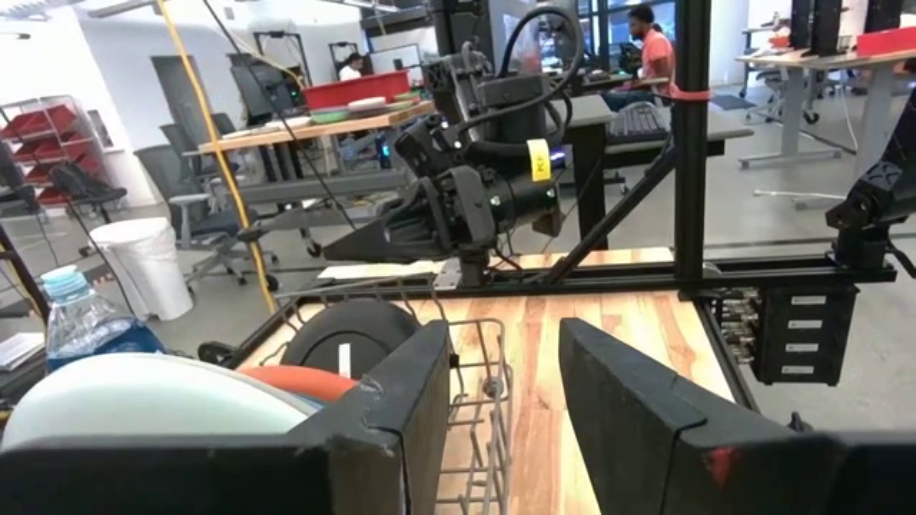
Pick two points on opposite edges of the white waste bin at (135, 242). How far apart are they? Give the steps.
Real span ≈ 53.7 cm
Opposite edges: (129, 220), (152, 313)
Apparent span = sqrt((152 - 129)^2 + (313 - 220)^2) = 96 px
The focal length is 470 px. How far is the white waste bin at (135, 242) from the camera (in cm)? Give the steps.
Depth = focal length * real span / apparent span = 470 * 53.7 / 96 = 262.9 cm
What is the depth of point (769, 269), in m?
0.777
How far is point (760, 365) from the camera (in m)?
0.805
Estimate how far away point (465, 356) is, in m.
0.692
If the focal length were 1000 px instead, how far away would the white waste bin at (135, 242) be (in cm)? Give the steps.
Depth = focal length * real span / apparent span = 1000 * 53.7 / 96 = 559.4 cm
